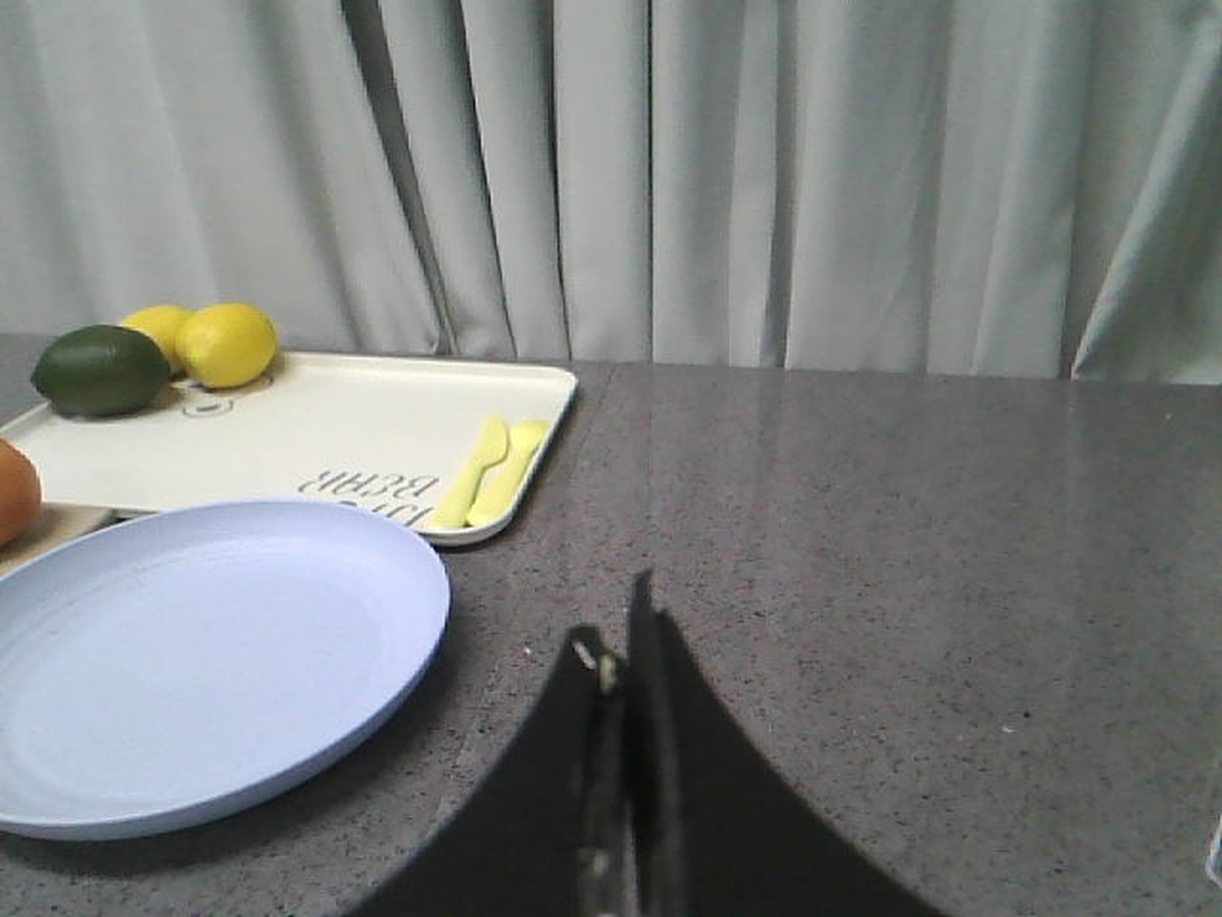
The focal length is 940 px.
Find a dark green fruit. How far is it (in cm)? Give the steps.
Location: (100, 371)
Edge pixels: (101, 325), (101, 415)
Size in pixels = 415 - 325 = 90 px
True size ≈ 6.4 cm
Distance from the camera = focal length × true size / size in pixels = 940 × 6.4 / 90 = 66.8 cm
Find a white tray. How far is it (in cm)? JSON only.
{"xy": [375, 434], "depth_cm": 66.8}
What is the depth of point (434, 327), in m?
0.82
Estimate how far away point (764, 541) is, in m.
0.54
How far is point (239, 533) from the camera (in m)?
0.52
